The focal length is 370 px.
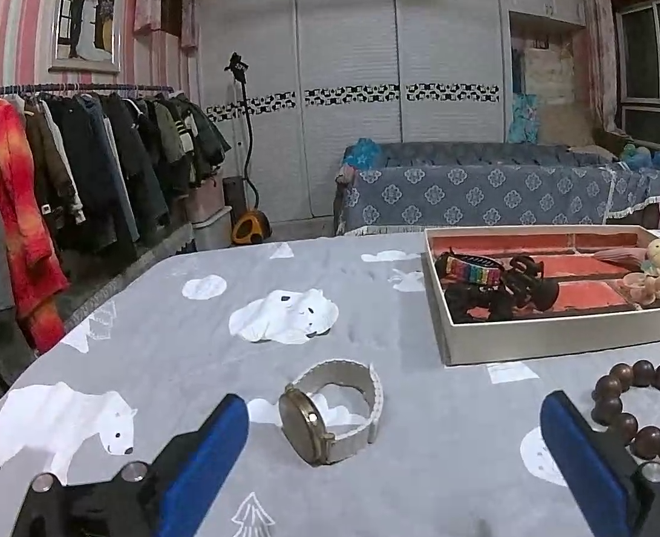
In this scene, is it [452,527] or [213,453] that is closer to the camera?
[213,453]

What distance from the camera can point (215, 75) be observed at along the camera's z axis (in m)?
3.205

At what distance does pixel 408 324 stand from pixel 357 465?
0.159 m

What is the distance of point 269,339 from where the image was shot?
12.68 inches

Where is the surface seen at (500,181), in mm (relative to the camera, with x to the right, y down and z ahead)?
(720, -383, 1452)

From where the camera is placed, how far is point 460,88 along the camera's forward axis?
3.068 m

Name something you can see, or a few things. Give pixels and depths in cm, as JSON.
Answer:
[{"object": "tray", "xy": [584, 338], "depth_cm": 23.2}, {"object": "bedspread", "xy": [391, 525], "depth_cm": 14.6}]

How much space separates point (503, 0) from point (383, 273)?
3.751m

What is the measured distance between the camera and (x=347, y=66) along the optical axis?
3.109 meters

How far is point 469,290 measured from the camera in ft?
1.058

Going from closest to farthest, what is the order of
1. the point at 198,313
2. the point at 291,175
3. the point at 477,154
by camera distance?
the point at 198,313 < the point at 477,154 < the point at 291,175

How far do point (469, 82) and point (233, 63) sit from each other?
212.4 cm

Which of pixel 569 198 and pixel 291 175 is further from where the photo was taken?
pixel 291 175

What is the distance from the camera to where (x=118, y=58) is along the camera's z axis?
2.004m

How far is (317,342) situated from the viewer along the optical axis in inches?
12.23

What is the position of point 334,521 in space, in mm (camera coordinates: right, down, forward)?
(-3, 124, 153)

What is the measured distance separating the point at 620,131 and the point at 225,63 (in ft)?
12.606

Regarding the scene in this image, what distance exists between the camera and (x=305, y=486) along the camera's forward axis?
6.96 inches
